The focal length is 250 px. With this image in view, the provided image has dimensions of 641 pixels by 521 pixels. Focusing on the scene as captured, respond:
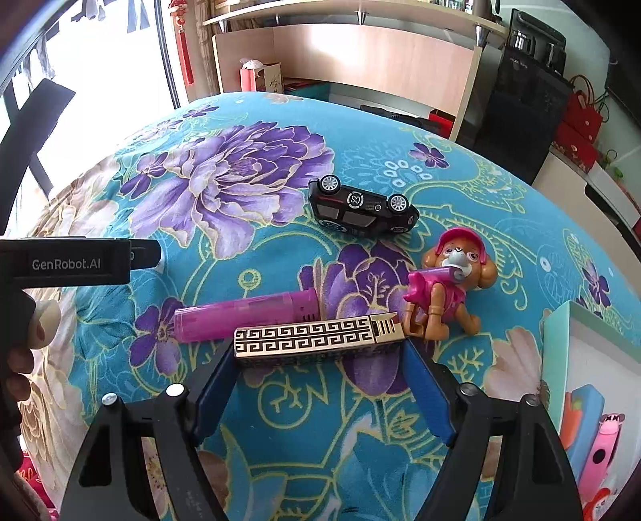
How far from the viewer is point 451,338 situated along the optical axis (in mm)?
125

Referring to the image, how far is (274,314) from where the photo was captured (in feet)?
0.404

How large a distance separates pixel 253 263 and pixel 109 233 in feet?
0.515

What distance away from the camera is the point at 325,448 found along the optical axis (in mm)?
94

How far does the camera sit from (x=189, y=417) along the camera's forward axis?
0.061 m

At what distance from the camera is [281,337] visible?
110 millimetres

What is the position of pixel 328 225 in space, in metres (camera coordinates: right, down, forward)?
(0.006, -0.033, 0.159)

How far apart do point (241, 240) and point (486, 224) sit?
19.4 centimetres

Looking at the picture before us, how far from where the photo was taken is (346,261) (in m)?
0.153

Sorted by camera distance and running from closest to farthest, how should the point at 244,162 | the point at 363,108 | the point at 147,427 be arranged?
1. the point at 147,427
2. the point at 244,162
3. the point at 363,108

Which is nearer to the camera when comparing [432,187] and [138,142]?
[432,187]

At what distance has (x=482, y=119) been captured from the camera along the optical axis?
2.369ft

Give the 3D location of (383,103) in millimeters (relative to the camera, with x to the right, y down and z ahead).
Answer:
(401, -1068, 1217)

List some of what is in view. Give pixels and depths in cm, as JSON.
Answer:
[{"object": "teal blanket", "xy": [281, 421], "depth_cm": 10.1}, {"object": "translucent magenta lighter", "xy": [244, 317], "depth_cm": 12.2}, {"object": "gold-and-black patterned rectangular lighter", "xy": [317, 341], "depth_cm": 10.9}]

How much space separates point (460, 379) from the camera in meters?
0.111

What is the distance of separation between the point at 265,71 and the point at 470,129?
108.9 cm

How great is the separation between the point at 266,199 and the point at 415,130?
209mm

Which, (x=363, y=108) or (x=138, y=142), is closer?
(x=138, y=142)
